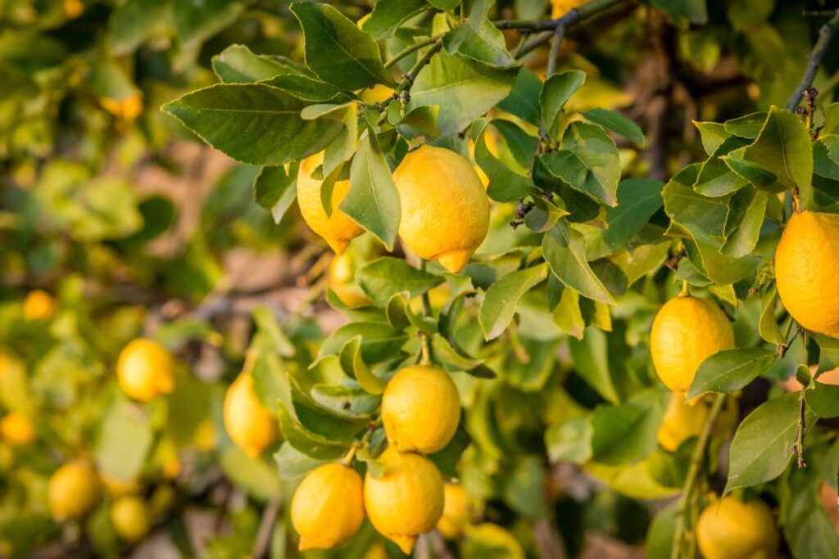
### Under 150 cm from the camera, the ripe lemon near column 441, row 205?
yep

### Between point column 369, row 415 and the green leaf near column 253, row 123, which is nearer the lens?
the green leaf near column 253, row 123

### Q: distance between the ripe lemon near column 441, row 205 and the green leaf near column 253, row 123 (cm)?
about 13.3 cm

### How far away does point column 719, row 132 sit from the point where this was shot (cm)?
about 79.4 cm

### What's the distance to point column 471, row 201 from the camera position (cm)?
about 76.8 cm

